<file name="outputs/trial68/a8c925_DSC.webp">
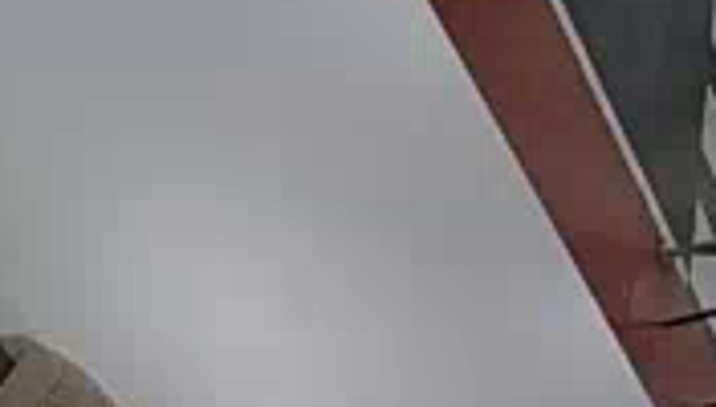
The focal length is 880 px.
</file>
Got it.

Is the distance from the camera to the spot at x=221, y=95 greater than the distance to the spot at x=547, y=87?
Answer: Nope
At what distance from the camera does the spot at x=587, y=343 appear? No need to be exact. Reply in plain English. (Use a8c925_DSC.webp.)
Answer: The spot at x=587, y=343 lies at roughly 27 in from the camera.
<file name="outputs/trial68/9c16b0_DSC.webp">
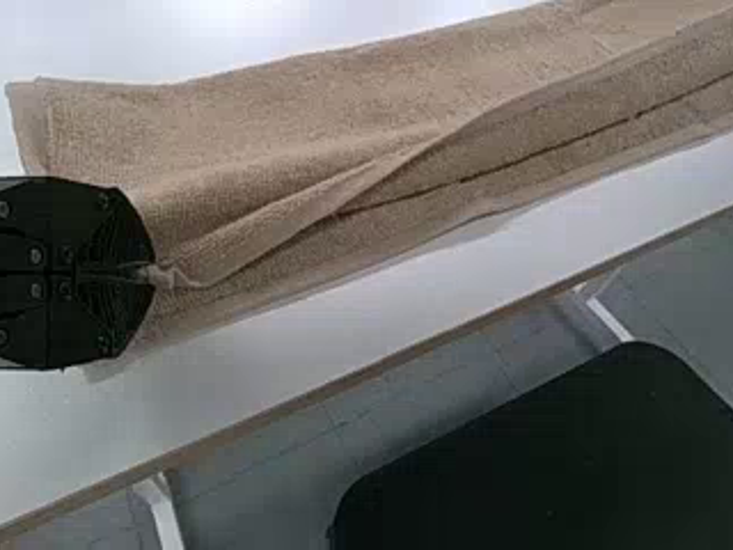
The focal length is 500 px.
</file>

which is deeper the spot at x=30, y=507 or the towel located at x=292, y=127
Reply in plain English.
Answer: Measured from the camera, the farther of the spot at x=30, y=507 and the towel located at x=292, y=127 is the towel located at x=292, y=127.
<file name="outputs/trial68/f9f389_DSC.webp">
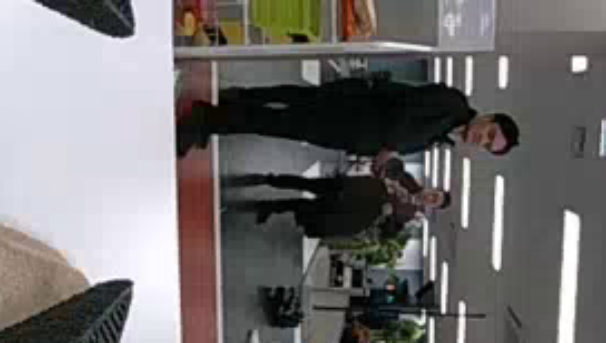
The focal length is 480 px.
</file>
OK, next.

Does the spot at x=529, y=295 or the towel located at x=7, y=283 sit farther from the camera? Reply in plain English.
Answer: Comparing the towel located at x=7, y=283 and the spot at x=529, y=295, the more distant object is the spot at x=529, y=295.
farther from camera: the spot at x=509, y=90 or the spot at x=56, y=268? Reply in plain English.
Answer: Between the spot at x=509, y=90 and the spot at x=56, y=268, the more distant from the lens is the spot at x=509, y=90.
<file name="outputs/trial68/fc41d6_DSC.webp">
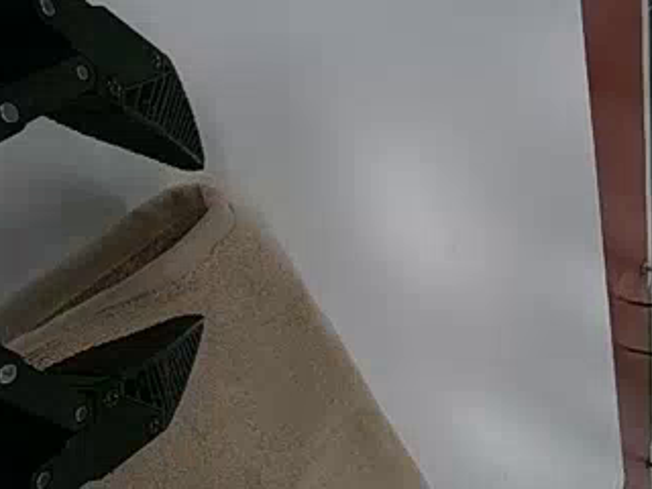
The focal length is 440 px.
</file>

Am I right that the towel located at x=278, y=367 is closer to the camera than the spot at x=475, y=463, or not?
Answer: Yep
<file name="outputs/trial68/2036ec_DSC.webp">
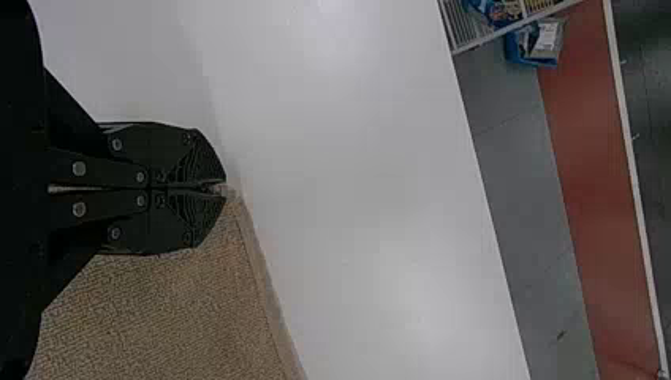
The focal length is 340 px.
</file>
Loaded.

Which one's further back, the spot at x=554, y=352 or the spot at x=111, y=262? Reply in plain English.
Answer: For the spot at x=554, y=352 versus the spot at x=111, y=262, the deeper object is the spot at x=554, y=352.
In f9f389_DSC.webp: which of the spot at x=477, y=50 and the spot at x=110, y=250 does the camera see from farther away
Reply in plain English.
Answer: Between the spot at x=477, y=50 and the spot at x=110, y=250, the one lying at greater depth is the spot at x=477, y=50.
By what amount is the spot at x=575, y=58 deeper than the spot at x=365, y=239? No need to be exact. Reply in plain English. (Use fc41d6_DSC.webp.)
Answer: With the spot at x=365, y=239 set to zero depth, the spot at x=575, y=58 sits at 5 in.
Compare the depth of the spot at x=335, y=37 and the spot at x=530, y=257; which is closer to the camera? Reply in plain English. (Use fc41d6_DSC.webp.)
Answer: The spot at x=335, y=37 and the spot at x=530, y=257 differ in depth, and the closer of them is the spot at x=335, y=37.
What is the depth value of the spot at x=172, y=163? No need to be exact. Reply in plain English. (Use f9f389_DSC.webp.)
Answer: The spot at x=172, y=163 appears at a camera distance of 24 in.
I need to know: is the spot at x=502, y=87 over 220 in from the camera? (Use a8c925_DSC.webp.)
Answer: Nope
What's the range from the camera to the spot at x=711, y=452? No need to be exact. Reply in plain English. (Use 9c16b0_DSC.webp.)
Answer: Seen from the camera, the spot at x=711, y=452 lies at a depth of 28 in.
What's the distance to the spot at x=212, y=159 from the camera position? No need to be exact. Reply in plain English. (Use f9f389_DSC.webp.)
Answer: Along the camera's viewing axis, the spot at x=212, y=159 is 125 in out.
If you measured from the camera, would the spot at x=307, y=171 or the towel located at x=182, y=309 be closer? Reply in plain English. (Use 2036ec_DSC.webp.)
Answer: Comparing the spot at x=307, y=171 and the towel located at x=182, y=309, the smaller distance from the camera belongs to the towel located at x=182, y=309.
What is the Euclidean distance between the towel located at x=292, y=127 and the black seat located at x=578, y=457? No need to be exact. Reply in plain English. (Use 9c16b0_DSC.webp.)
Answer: Going straight from the towel located at x=292, y=127 to the black seat located at x=578, y=457 covers 23 in.
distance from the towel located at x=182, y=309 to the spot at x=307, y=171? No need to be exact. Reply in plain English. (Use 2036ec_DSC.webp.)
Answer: The towel located at x=182, y=309 and the spot at x=307, y=171 are 4 in apart.
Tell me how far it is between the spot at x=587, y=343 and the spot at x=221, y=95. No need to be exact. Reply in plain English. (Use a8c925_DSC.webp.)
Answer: The Euclidean distance from the spot at x=587, y=343 to the spot at x=221, y=95 measures 16 in.
